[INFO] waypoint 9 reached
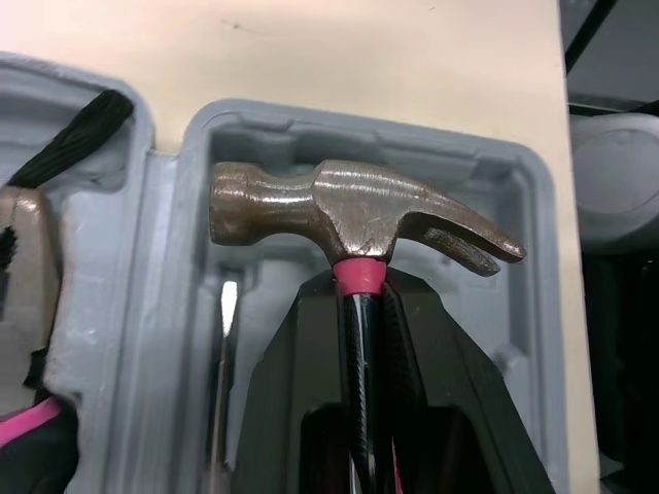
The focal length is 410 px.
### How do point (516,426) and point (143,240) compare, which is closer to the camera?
Point (516,426).

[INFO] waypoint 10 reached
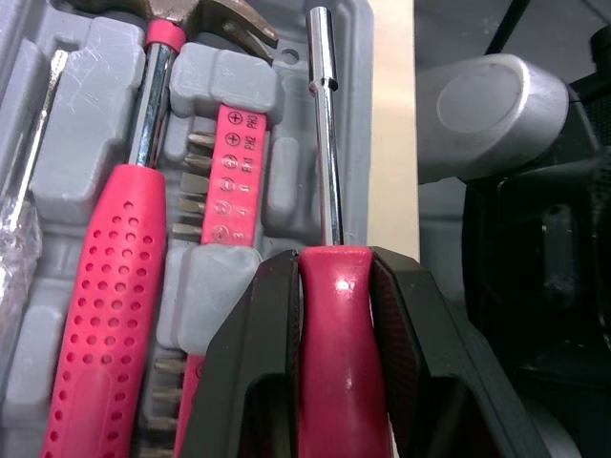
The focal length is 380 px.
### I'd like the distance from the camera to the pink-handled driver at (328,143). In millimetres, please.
120 mm.

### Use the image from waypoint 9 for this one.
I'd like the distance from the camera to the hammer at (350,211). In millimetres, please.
96 mm.

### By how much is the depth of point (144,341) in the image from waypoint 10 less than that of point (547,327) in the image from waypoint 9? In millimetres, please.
29 mm.

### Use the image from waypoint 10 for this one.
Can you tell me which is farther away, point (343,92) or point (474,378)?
Point (343,92).

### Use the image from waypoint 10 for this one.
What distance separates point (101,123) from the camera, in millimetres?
115 mm.

